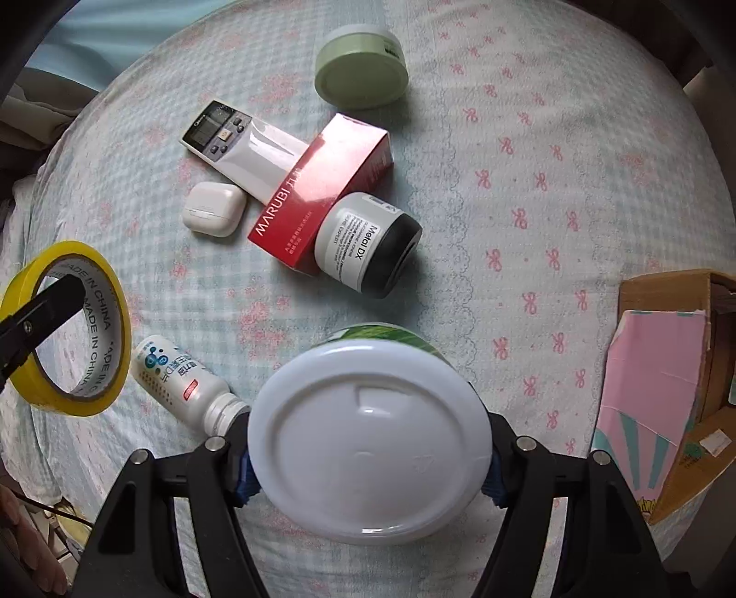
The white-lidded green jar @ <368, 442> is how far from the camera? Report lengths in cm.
6.5 centimeters from the camera.
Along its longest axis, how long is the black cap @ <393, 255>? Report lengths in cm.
Roughly 5.6 centimeters at its longest.
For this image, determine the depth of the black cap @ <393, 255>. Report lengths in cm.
It's about 16.5 centimeters away.
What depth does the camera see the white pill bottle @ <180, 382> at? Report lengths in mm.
Maybe 188 millimeters.
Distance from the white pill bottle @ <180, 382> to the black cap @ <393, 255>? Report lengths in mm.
Approximately 193 millimeters.
